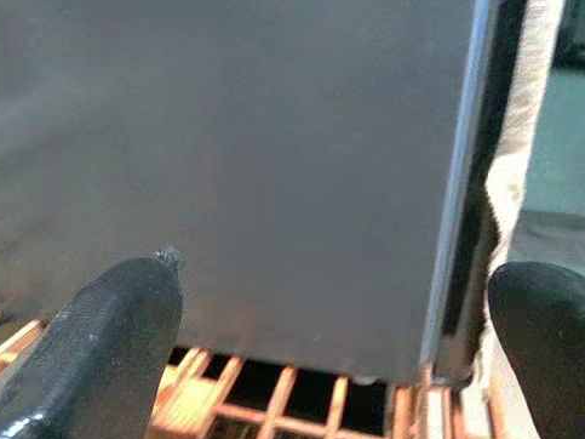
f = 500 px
What distance is the spot at x=393, y=197 from the camera at, in centimetres? Digits only. -> 31.6
Would the spot at x=563, y=343 be farther from the viewpoint than the spot at x=459, y=53? -> No.
Compute the depth of the spot at x=406, y=176 in camera coordinates. Report lengths in centimetres. Digits only. -> 30.8
How far back from the lens is the spot at x=265, y=93, in centimetres? Digits only. -> 30.3
Tell me the distance between the spot at x=451, y=142 and the spot at x=265, y=93. Report lengths in centimetres. Digits only. -> 11.5
